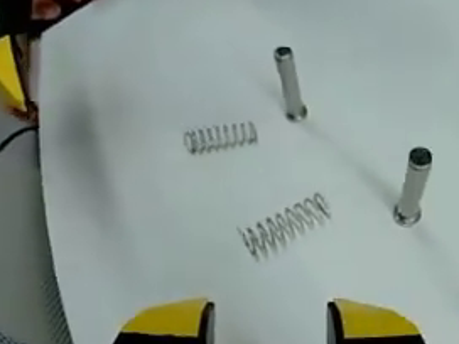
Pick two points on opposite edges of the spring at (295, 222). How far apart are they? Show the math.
Actual size ≈ 5.3 cm
Endpoints: (247, 245), (328, 207)
Size in the image = √((328 − 247)² + (245 − 207)²) = 89 px
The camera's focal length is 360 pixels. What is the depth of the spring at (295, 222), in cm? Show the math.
Depth = focal length × actual size / size in the image = 360 × 5.3 / 89 = 21.4 cm
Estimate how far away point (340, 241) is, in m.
0.19
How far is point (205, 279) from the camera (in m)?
0.20
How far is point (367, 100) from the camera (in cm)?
25.3
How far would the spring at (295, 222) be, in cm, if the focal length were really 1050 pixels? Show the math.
Depth = focal length × actual size / size in the image = 1050 × 5.3 / 89 = 62.5 cm
